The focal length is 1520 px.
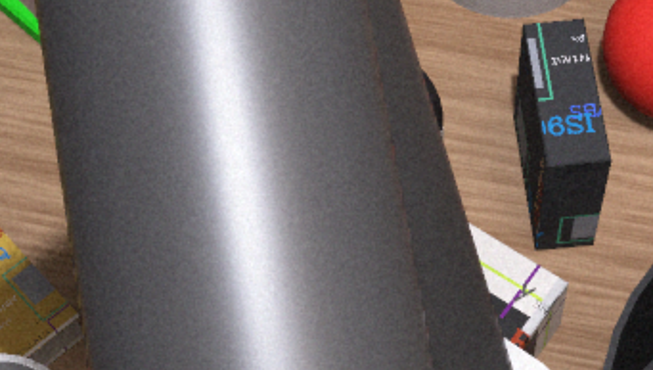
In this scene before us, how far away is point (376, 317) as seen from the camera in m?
0.24

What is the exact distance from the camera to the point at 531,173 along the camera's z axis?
69.9 centimetres

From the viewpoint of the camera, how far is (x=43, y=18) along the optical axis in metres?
0.26

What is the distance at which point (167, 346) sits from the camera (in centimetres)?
23.7

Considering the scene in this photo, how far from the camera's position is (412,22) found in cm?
78.1

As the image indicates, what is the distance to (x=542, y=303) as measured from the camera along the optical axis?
0.65 m

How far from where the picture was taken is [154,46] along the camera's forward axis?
0.24 m

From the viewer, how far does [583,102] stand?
2.158 ft
